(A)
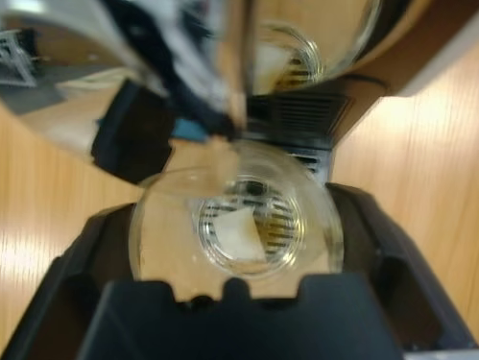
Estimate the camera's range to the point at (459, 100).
187 mm

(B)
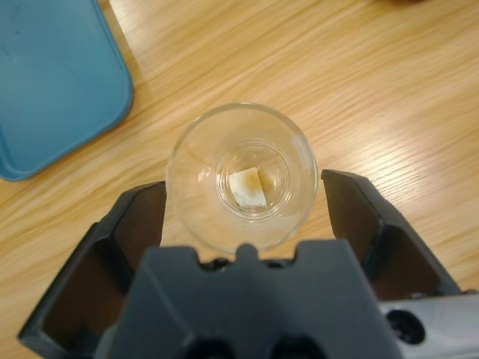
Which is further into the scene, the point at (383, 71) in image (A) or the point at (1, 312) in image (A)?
the point at (1, 312) in image (A)

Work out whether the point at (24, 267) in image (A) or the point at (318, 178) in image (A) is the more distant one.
the point at (24, 267) in image (A)

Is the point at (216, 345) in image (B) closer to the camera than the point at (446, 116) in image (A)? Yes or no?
yes

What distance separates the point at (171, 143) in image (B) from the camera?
193 mm

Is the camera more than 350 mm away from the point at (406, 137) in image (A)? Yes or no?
no

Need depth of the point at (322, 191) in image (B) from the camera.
179 mm

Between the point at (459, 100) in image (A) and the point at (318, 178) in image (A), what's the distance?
102 mm

